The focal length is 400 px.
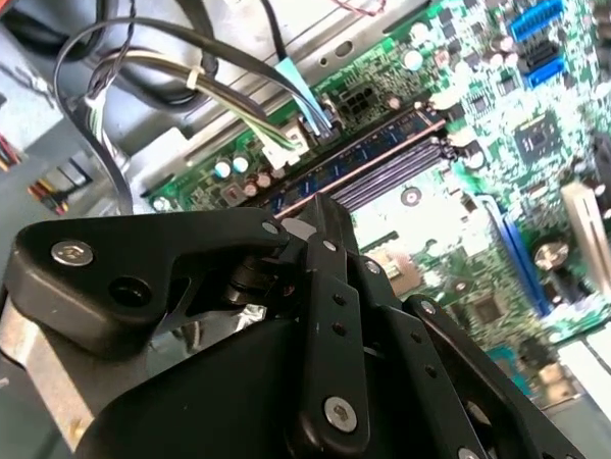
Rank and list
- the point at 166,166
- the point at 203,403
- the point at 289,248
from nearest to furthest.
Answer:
the point at 203,403 → the point at 289,248 → the point at 166,166

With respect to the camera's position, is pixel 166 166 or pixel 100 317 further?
pixel 166 166

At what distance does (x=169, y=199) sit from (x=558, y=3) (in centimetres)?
21.1

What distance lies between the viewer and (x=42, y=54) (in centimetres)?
17.6

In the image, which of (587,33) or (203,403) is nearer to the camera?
(203,403)

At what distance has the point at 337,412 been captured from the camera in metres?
0.06

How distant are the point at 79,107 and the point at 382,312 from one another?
147mm

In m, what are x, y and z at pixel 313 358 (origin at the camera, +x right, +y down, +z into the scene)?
(0.001, 0.022, 0.070)

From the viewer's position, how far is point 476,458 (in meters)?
0.06

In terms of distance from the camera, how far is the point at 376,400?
0.08 metres

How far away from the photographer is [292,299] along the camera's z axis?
0.11m

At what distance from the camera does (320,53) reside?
19.9cm

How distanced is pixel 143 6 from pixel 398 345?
7.47 inches

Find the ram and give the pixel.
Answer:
[320,189]

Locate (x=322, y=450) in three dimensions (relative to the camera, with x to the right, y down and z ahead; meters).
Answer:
(0.002, 0.031, 0.056)

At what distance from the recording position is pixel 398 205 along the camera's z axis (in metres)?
0.23

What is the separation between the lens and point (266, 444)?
0.06 metres

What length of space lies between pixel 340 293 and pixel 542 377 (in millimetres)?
242
